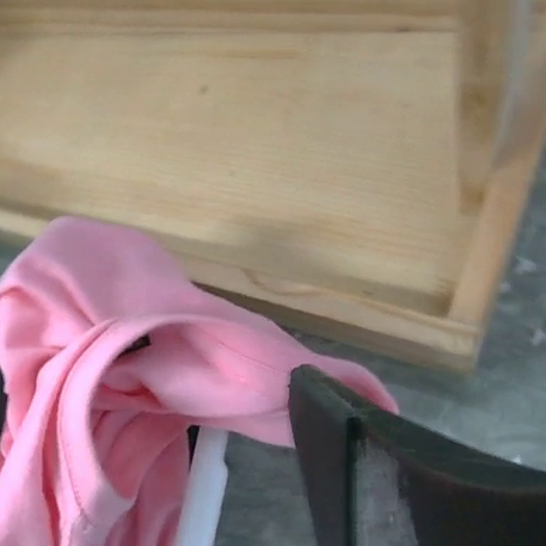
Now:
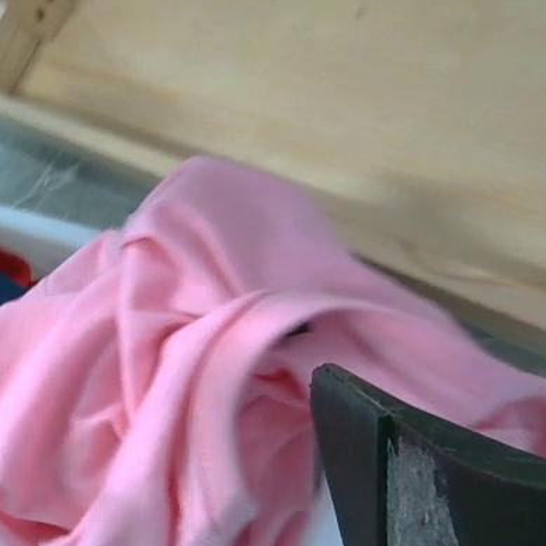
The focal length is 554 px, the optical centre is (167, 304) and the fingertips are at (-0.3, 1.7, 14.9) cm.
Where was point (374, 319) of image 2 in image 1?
[203, 329]
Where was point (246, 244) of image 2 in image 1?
[99, 283]
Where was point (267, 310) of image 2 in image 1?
[113, 332]
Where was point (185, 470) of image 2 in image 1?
[59, 474]
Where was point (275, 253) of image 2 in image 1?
[125, 287]
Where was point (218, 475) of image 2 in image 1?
[82, 472]
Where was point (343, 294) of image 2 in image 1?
[182, 314]
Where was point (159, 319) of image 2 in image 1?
[32, 353]
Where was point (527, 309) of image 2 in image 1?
[339, 310]
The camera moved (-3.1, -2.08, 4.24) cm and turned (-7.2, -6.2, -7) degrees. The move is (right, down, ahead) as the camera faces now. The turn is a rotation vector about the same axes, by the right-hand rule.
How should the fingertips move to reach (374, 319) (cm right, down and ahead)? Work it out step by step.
In image 1: (203, 329)
Lens distortion: small
Without the rotation = (203, 329) rotated by (7.2, 6.2, 7) degrees = (265, 267)
Disparity in x = 265 - 374 = -109 px
Pixels from centre = 265 - 167 = 98 px
Depth = (focal length * move right - pixels from centre * move ahead) / disparity = (554 * (-3.1) - 98 * 4.24) / (-109) = (-1717.4 - 415.52) / (-109) = -2132.92 / (-109) = 19.6 cm
Right of the camera = (x - centre x) * depth / focal length = (374 - 167) * 19.6 / 554 = 7.3 cm
Down from the camera = (y - centre y) * depth / focal length = (319 - 304) * 19.6 / 554 = 0.5 cm
From the fingertips = (right, down, depth) - fingertips = (7.3, 0.5, 19.6) - (-0.3, 1.7, 14.9) = (7.6, -1.2, 4.7) cm
Between the fingers? no
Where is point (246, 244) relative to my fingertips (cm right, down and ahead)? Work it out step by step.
In image 1: (99, 283)
Lens distortion: small
Without the rotation = (99, 283) rotated by (7.2, 6.2, 7) degrees = (166, 209)
Disparity in x = 166 - 246 = -80 px
Pixels from centre = 166 - 167 = -1 px
Depth = (focal length * move right - pixels from centre * move ahead) / disparity = (554 * (-3.1) - (-1) * 4.24) / (-80) = (-1717.4 - (-4.24)) / (-80) = -1713.16 / (-80) = 21.4 cm
Right of the camera = (x - centre x) * depth / focal length = (246 - 167) * 21.4 / 554 = 3.1 cm
Down from the camera = (y - centre y) * depth / focal length = (244 - 304) * 21.4 / 554 = -2.3 cm
From the fingertips = (right, down, depth) - fingertips = (3.1, -2.3, 21.4) - (-0.3, 1.7, 14.9) = (3.4, -4.0, 6.5) cm
Between the fingers? no
